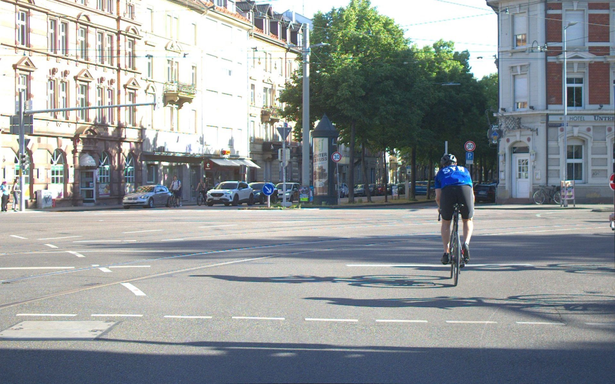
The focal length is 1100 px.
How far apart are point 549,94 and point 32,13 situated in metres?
29.0

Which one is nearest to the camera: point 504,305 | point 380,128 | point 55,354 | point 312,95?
point 55,354

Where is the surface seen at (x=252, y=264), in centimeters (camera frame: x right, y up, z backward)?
(-82, -117, -1693)

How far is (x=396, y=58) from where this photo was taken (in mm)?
69473

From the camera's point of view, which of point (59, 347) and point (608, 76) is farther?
point (608, 76)

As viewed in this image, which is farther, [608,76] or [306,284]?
[608,76]

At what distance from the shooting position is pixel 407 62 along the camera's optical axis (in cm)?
6913

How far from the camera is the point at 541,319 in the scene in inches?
445

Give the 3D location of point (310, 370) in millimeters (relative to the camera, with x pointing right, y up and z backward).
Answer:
(36, -1368, -8262)

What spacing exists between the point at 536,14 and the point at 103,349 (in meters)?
52.5

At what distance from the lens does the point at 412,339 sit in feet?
32.1

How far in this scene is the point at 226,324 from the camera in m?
10.4

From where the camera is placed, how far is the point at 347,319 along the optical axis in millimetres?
11002

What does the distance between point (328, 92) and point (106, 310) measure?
57941 millimetres

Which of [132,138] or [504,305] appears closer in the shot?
[504,305]

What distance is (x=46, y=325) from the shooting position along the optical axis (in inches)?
405

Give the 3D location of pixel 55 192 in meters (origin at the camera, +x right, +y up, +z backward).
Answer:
(-14.37, -0.27, -63.24)

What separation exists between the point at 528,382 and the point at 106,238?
662 inches

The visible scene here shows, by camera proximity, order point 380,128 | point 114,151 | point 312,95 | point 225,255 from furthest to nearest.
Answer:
point 380,128 → point 114,151 → point 312,95 → point 225,255

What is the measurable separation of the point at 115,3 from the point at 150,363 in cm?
6571

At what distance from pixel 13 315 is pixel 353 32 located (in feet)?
191

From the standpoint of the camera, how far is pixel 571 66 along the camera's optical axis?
189 feet

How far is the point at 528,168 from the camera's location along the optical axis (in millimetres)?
59186
